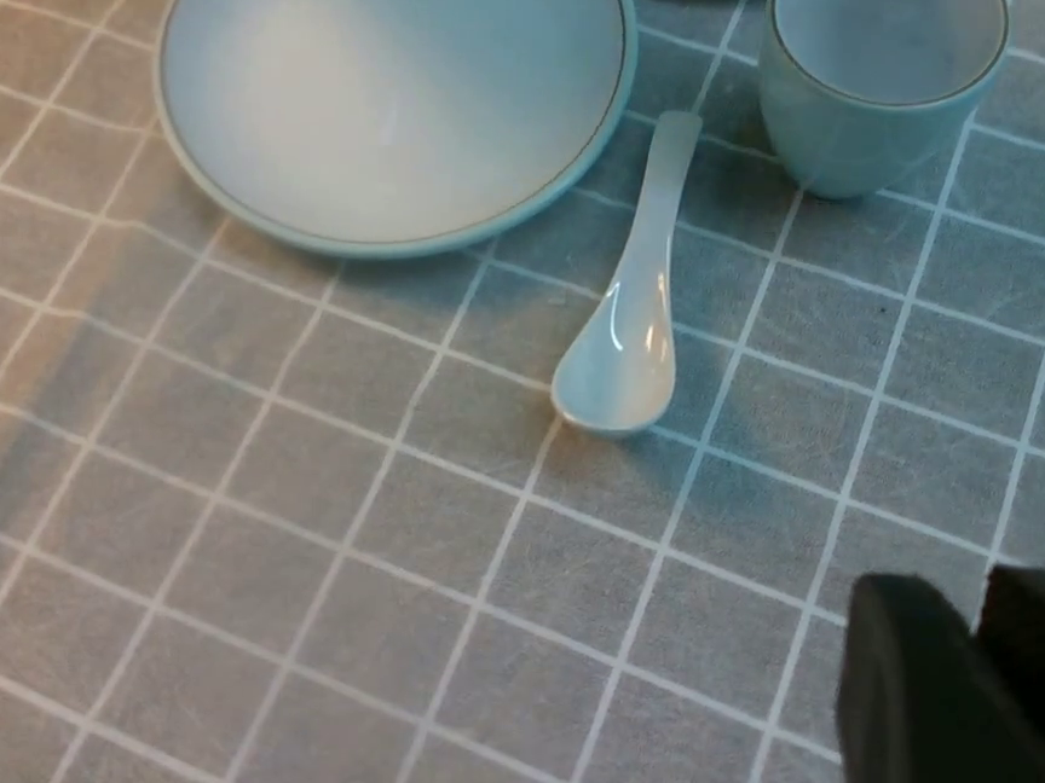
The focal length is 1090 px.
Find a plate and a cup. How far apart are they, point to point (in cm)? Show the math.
Plate: pixel (394, 65), depth: about 42.8 cm
Cup: pixel (889, 17), depth: about 37.7 cm
Gap in the image plane: about 17.7 cm
Depth gap = 42.8 - 37.7 = 5.1 cm
Distance = sqrt(gap in the image plane^2 + depth gap^2) = sqrt(17.7^2 + 5.1^2) = 18.4 cm
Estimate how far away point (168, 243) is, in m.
0.408
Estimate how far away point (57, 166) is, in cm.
42.4
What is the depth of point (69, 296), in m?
0.401
